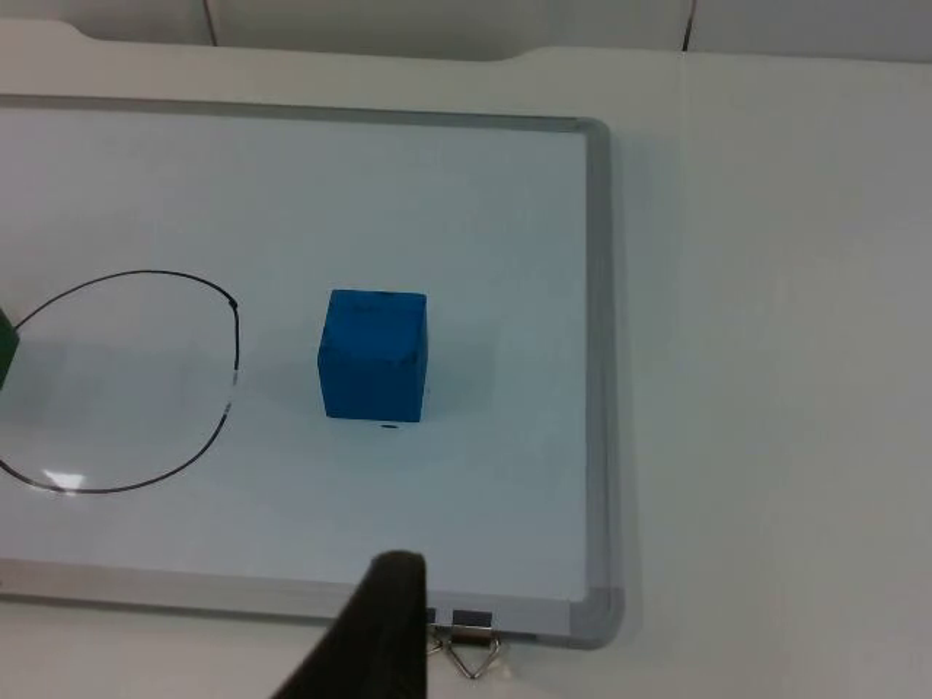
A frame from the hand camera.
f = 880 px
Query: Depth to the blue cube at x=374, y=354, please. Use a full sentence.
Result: The range from the camera to the blue cube at x=374, y=354 is 0.431 m.
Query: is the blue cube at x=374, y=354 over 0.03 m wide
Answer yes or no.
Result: yes
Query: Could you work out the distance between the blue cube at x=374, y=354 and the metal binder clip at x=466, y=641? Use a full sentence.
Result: Taking depth into account, the blue cube at x=374, y=354 and the metal binder clip at x=466, y=641 are 0.141 m apart.
